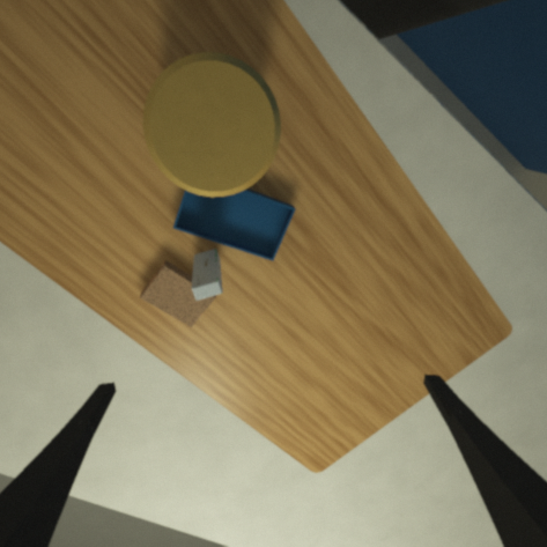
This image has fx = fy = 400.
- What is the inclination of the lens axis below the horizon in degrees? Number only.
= 64
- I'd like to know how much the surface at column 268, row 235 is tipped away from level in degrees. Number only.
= 0
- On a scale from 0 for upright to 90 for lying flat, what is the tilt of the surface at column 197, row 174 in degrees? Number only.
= 90
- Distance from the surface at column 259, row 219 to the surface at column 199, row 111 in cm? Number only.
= 14.9
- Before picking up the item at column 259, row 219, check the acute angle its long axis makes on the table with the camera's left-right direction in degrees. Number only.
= 23
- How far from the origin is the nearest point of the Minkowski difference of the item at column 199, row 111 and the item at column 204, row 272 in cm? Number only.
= 7.2
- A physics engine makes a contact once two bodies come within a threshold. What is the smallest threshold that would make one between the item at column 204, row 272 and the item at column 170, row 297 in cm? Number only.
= 1.2
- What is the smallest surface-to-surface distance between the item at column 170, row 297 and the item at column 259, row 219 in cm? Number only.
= 3.4
